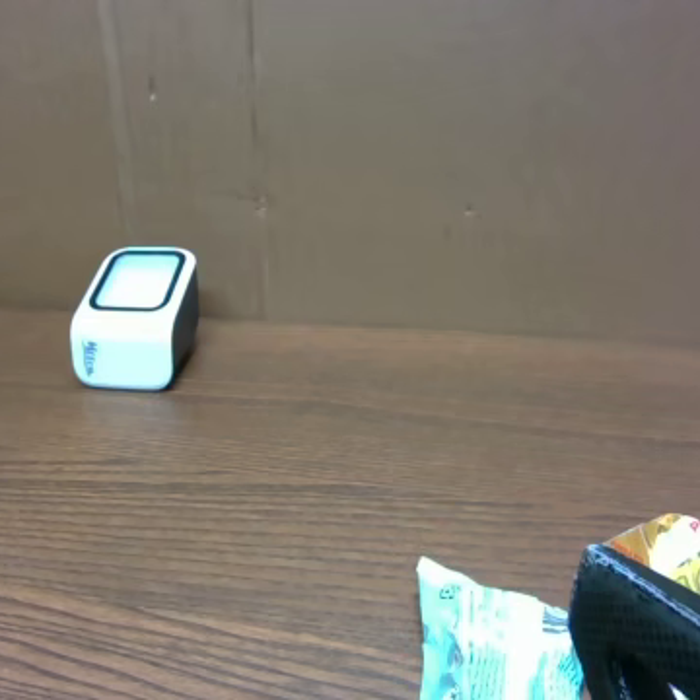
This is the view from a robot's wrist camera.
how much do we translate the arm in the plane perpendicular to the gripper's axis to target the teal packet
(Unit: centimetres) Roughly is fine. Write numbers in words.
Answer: ten centimetres to the right, fifteen centimetres down
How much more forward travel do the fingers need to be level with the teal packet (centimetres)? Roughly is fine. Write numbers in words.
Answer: eleven centimetres
